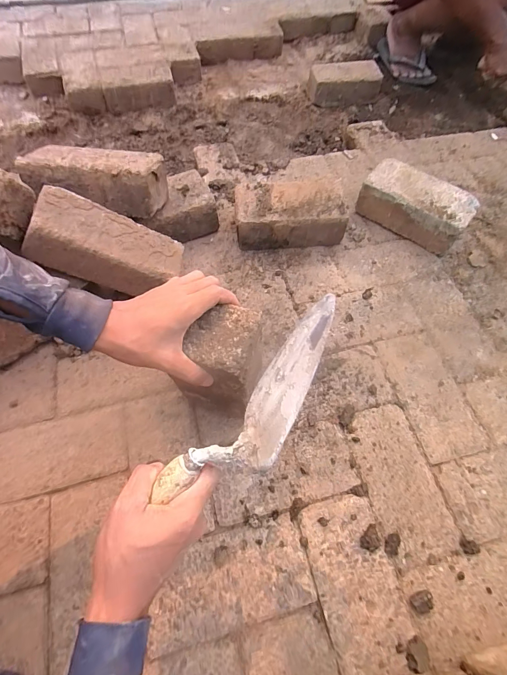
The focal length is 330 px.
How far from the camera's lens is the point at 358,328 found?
60.2 centimetres

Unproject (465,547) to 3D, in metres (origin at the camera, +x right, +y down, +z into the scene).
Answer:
(0.281, 0.280, 0.445)

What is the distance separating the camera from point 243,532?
0.449 metres

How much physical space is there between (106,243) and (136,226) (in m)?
0.060

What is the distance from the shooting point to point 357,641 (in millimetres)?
396

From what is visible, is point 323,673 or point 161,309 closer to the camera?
point 161,309

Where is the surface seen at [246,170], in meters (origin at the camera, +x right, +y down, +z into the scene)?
(-0.018, -0.407, 0.816)

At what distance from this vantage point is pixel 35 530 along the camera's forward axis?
17.59 inches

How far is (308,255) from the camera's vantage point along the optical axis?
2.212 ft

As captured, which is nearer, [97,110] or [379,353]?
[379,353]

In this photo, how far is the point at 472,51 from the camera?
1.316 meters

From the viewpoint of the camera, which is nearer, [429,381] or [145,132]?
[429,381]

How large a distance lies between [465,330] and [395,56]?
1150 mm

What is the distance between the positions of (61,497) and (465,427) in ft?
1.976

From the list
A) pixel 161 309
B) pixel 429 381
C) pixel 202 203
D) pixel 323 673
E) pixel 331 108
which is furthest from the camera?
pixel 331 108

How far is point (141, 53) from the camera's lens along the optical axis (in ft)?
3.638

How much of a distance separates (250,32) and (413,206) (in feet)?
3.370

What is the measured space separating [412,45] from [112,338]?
57.85 inches

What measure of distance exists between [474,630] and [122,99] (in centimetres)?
143.5

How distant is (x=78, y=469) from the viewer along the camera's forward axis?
0.483 m

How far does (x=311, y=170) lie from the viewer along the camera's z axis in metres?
0.821

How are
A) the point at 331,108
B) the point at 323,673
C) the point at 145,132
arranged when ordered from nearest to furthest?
the point at 323,673, the point at 145,132, the point at 331,108

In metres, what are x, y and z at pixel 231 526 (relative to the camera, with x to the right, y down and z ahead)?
(-0.031, 0.257, 0.455)
